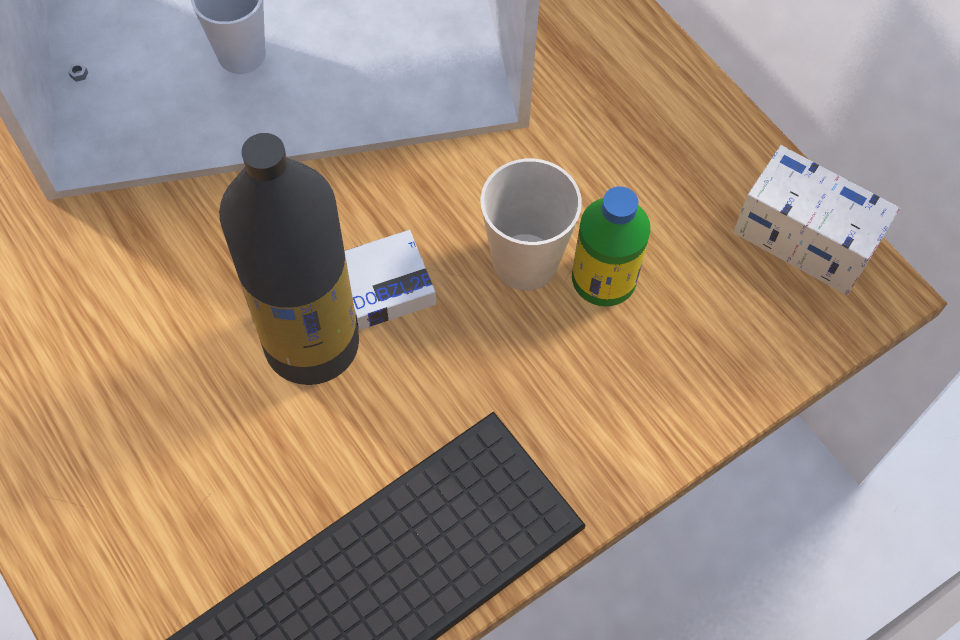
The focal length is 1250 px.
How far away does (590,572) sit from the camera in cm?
193.0

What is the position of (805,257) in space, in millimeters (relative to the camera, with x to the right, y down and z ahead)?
(304, -58, 1168)

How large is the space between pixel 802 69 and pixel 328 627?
3.033ft

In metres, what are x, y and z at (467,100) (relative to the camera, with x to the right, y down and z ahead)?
(-0.013, -0.221, 1.258)

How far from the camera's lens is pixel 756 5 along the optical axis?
1.549 meters

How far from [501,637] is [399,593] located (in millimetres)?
893

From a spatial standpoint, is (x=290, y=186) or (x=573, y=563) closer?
(x=290, y=186)

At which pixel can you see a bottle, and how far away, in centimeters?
[291,263], 93.0 centimeters

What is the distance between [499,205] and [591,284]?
0.364 feet

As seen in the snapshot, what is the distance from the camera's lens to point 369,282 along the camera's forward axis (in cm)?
114.7

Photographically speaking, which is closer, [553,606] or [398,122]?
[398,122]

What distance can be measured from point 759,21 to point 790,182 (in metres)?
0.485

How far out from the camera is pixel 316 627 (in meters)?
1.018

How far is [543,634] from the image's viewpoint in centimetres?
188.7

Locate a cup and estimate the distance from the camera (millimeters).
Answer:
[529, 216], 1175 millimeters

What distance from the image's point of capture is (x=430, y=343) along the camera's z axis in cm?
115.1

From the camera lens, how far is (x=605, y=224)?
1.073 m

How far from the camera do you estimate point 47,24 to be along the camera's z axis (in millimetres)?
1291
